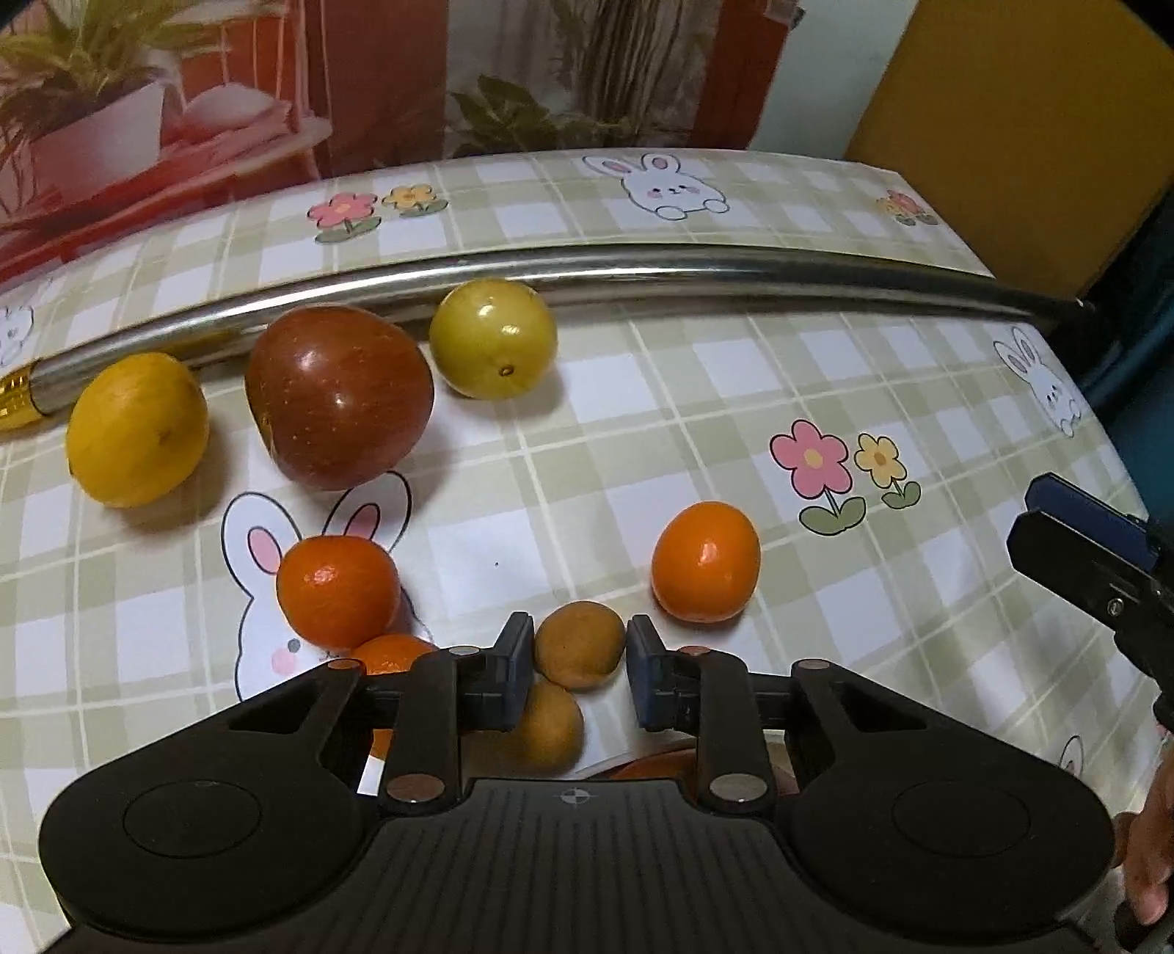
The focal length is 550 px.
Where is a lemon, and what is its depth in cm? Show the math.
Position in the image: (491, 336)
Endpoints: (429, 339), (556, 339)
Apparent size = 556 − 429 = 127 px
Real size ≈ 4.6 cm
Depth = focal length × real size / apparent size = 550 × 4.6 / 127 = 19.9 cm
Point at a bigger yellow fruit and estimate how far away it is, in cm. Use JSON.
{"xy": [136, 435], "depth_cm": 13.6}
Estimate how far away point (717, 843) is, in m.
0.050
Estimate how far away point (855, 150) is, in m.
0.449
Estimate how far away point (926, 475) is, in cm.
23.3
